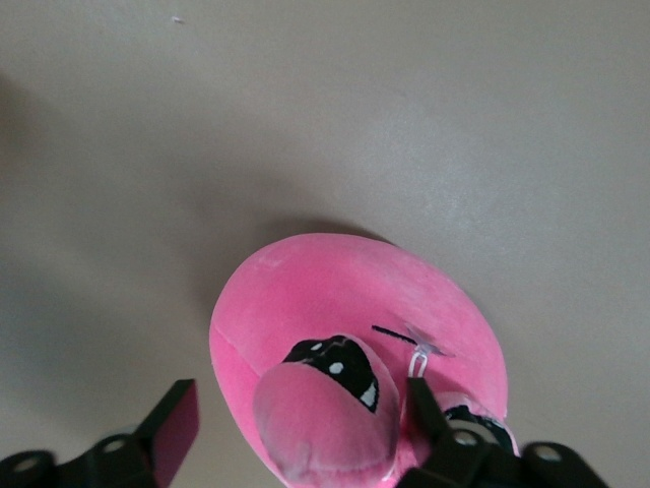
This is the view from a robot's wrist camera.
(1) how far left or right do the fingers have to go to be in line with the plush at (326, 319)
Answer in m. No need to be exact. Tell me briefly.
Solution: Something like 0.01 metres to the right.
